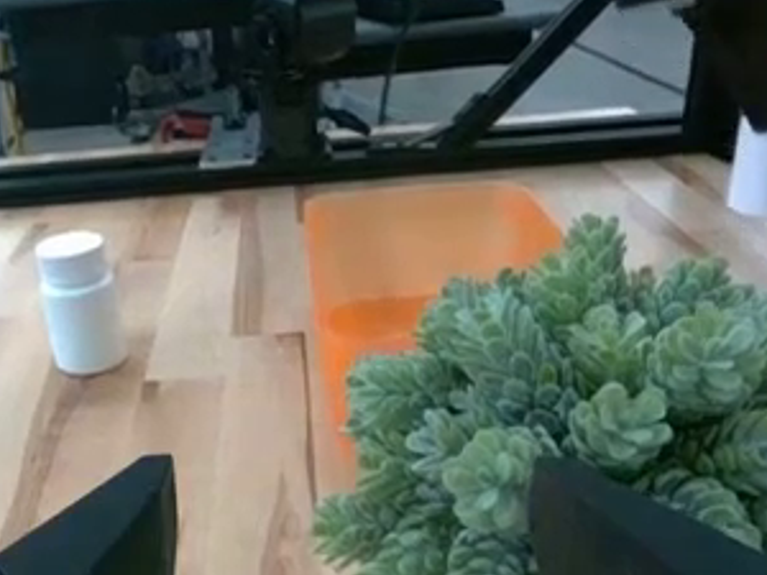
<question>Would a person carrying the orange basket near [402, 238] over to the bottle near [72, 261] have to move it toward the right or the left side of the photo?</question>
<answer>left</answer>
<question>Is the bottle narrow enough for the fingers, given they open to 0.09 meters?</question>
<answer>yep</answer>
